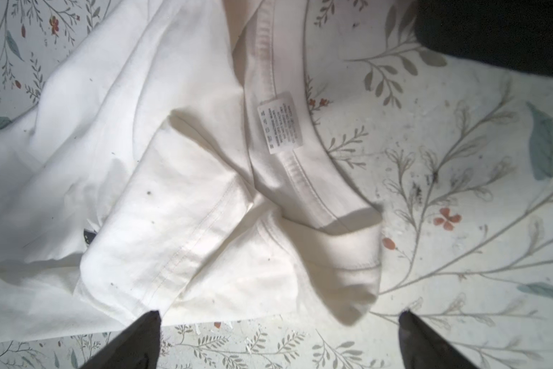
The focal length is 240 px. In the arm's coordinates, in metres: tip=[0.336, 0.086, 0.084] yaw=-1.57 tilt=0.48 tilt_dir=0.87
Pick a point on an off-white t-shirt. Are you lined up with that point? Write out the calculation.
Off-white t-shirt: at (153, 139)
Where the gripper would land: (306, 272)
Error right in the image ≈ -0.112 m
Error up in the image ≈ 0.069 m
Image right, in the arm's axes = (cos(yaw), sin(yaw)) = (cos(-1.57), sin(-1.57)) = (0.001, -1.000)
Image up, in the arm's axes = (-sin(yaw), cos(yaw)) = (1.000, 0.001)
Move = error right × image right + error up × image up = -0.112 × (0.001, -1.000) + 0.069 × (1.000, 0.001) = (0.069, 0.112) m
New position = tip + move = (0.336, 0.086) + (0.069, 0.112) = (0.405, 0.198) m
Length of the move = √(0.069² + 0.112²) = 0.132 m
Lined up (within 0.02 m)? 0.132 ≥ 0.02, so no
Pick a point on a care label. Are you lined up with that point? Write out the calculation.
Care label: at (276, 114)
Where the gripper would land: (306, 272)
Error right in the image ≈ -0.027 m
Error up in the image ≈ 0.083 m
Image right, in the arm's axes = (cos(yaw), sin(yaw)) = (cos(-1.57), sin(-1.57)) = (0.001, -1.000)
Image up, in the arm's axes = (-sin(yaw), cos(yaw)) = (1.000, 0.001)
Move = error right × image right + error up × image up = -0.027 × (0.001, -1.000) + 0.083 × (1.000, 0.001) = (0.083, 0.027) m
New position = tip + move = (0.336, 0.086) + (0.083, 0.027) = (0.419, 0.113) m
Length of the move = √(0.083² + 0.027²) = 0.087 m
Lined up (within 0.02 m)? 0.087 ≥ 0.02, so no
